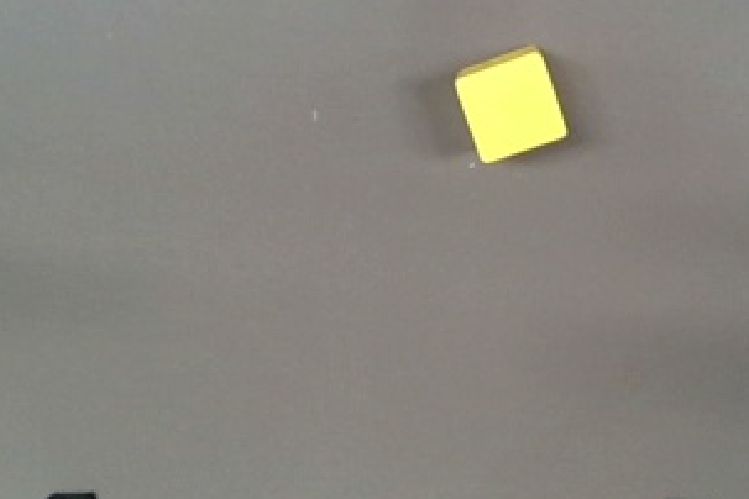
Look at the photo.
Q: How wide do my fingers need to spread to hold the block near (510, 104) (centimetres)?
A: Measured across, the block near (510, 104) comes to 5.1 cm.
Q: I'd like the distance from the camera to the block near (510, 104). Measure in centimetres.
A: The photo places the block near (510, 104) at a depth of 52.5 cm.
